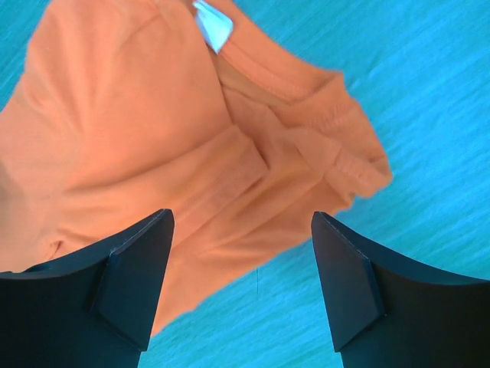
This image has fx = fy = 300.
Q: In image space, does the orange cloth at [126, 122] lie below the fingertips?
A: No.
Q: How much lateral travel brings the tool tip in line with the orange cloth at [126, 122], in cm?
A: Close to 9.0 cm to the left.
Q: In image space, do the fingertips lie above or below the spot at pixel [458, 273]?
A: The fingertips appear above the spot at pixel [458, 273] in the frame.
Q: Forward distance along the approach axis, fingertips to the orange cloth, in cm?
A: The orange cloth: 10.1 cm.
